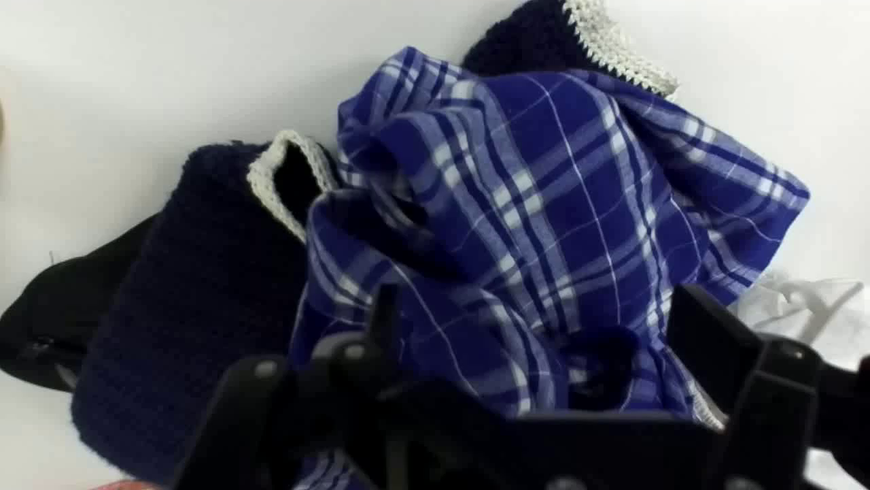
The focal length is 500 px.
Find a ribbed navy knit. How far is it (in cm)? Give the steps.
Position in the image: (200, 314)
Opposite edges: (129, 273), (280, 354)
Size in pixels = √((280 − 129)² + (354 − 273)²) = 171 px
Actual size ≈ 10.6 cm
Distance = focal length × actual size ÷ size in pixels = 500 × 10.6 ÷ 171 = 31.0 cm
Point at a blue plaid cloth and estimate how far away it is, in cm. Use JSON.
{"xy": [545, 198], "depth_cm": 24.9}
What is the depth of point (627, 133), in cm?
25.6
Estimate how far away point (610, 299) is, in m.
0.262
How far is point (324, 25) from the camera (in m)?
0.318
